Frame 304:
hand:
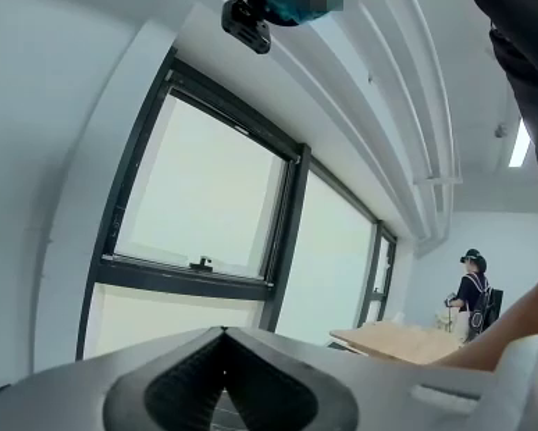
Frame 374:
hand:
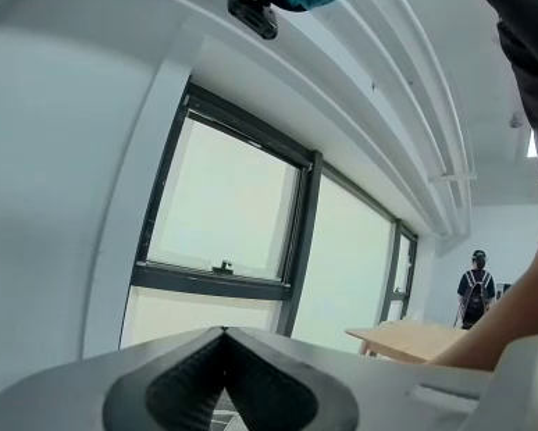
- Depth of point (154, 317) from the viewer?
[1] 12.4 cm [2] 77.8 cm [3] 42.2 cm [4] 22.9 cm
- 2
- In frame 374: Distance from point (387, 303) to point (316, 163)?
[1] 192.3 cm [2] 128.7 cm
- 1
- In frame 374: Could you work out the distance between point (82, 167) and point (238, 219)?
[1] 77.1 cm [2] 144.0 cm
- 1
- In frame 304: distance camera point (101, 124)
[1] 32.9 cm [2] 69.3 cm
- 1
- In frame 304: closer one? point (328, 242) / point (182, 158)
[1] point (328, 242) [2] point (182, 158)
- 2
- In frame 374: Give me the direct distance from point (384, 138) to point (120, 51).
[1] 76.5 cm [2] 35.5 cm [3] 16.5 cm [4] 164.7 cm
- 4
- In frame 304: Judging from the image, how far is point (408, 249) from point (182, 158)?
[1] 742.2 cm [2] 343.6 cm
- 2
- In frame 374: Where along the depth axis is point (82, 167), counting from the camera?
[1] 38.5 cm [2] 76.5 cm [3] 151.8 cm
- 1
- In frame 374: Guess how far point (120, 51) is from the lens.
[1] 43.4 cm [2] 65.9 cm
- 1
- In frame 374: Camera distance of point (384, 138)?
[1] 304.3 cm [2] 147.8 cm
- 2
